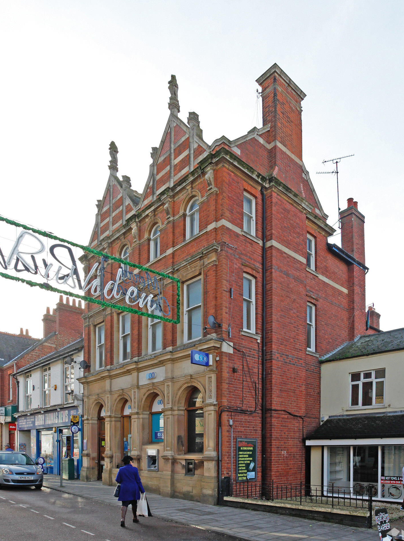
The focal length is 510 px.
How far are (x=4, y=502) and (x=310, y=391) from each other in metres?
11.1

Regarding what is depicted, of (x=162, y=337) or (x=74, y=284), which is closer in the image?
(x=74, y=284)

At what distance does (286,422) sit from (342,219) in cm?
1071

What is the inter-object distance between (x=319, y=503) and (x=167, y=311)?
756cm

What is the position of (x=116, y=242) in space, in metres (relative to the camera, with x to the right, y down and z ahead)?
(-3.91, -1.29, 23.20)

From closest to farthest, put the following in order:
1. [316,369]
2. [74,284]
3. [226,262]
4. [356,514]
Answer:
1. [356,514]
2. [74,284]
3. [226,262]
4. [316,369]

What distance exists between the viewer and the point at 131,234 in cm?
2203

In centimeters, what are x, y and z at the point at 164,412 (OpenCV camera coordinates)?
(-130, 493, 1760)

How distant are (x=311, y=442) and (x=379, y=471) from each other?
8.26ft

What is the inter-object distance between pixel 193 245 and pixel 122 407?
26.2 ft

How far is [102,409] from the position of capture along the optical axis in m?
22.8

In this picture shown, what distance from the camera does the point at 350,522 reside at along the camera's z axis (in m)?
11.5

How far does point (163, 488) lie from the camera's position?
17.0m

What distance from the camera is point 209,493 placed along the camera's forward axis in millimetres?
14920

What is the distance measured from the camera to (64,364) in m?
27.6

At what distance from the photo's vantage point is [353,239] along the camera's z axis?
23.6 m

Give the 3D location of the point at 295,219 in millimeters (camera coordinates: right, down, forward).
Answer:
(3617, -1976, 19696)

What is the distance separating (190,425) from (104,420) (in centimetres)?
714

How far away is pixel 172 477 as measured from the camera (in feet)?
55.0

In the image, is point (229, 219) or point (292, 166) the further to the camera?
point (292, 166)

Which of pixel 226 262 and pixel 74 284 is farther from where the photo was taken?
pixel 226 262

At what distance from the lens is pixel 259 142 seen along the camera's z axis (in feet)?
62.2

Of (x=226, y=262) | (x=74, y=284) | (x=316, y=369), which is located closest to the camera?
(x=74, y=284)
